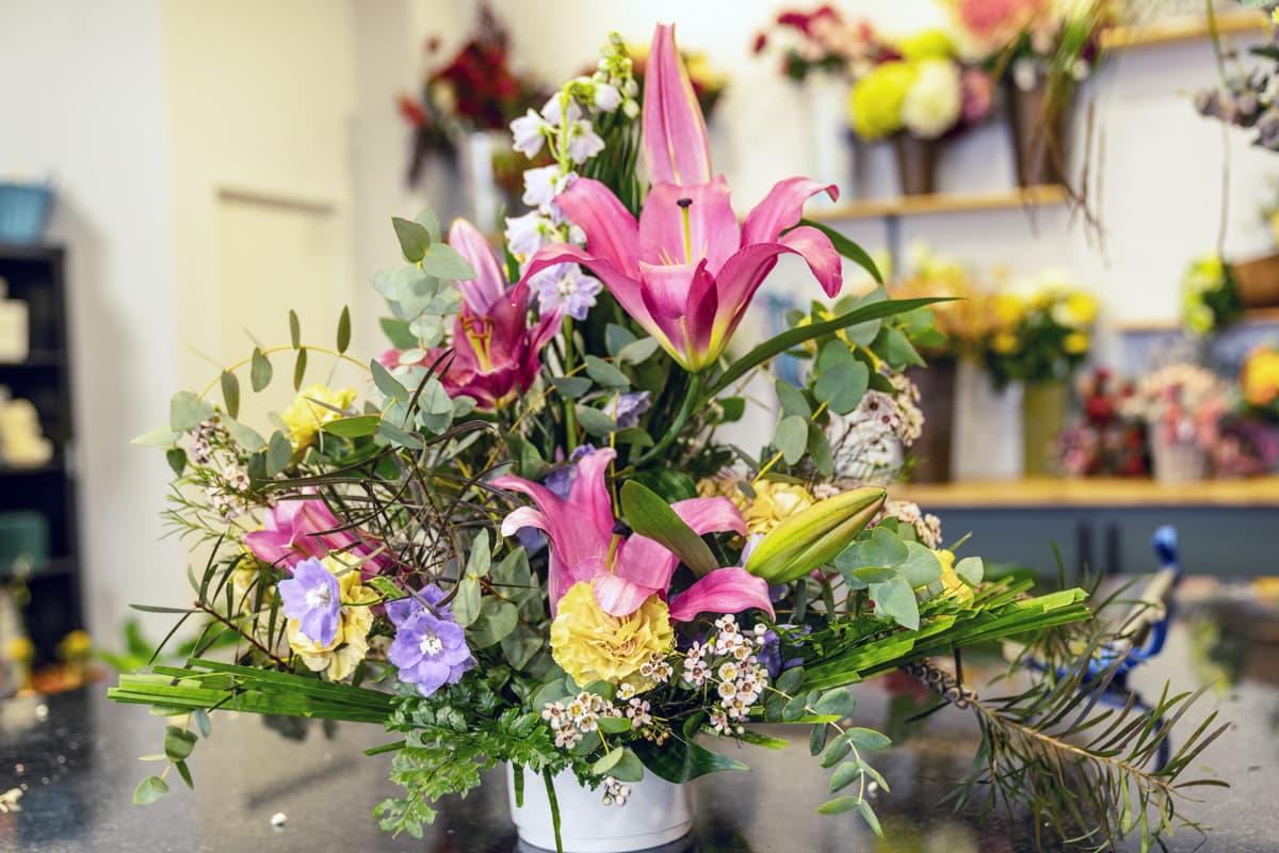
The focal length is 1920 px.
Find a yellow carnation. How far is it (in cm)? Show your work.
Position in the image: (608, 639)
Edge pixels: (551, 632), (670, 645)
Size in pixels = sqrt((670 - 551)^2 + (645 - 632)^2) = 120 px
Real size ≈ 5.9 cm
Depth = focal length * real size / size in pixels = 1920 * 5.9 / 120 = 94.4 cm
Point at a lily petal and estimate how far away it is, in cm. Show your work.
Position in the image: (673, 117)
Edge pixels: (659, 25), (682, 183)
Size in pixels = sqrt((682 - 659)^2 + (183 - 25)^2) = 160 px
Real size ≈ 8.7 cm
Depth = focal length * real size / size in pixels = 1920 * 8.7 / 160 = 104.4 cm
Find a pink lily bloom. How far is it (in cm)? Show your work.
Position in the image: (689, 229)
Edge pixels: (658, 27), (729, 337)
Size in pixels = sqrt((729 - 658)^2 + (337 - 27)^2) = 318 px
Real size ≈ 16.7 cm
Depth = focal length * real size / size in pixels = 1920 * 16.7 / 318 = 100.8 cm
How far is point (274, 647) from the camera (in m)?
1.071
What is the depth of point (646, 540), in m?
0.969
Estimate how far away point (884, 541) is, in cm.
96.6
